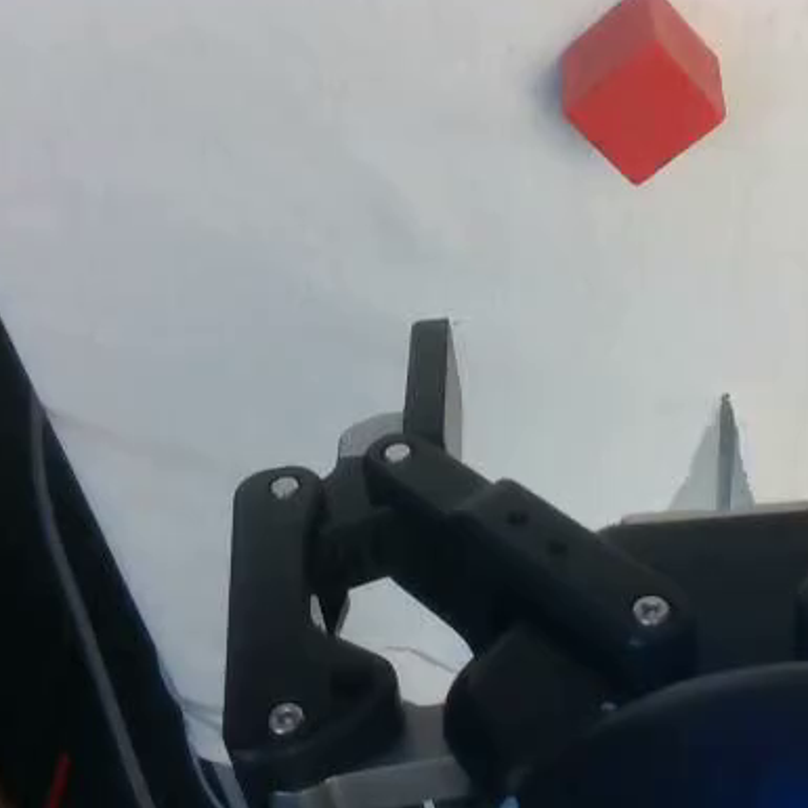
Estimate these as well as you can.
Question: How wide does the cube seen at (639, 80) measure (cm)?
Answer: 6.6

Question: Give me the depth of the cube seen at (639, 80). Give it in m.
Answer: 0.510

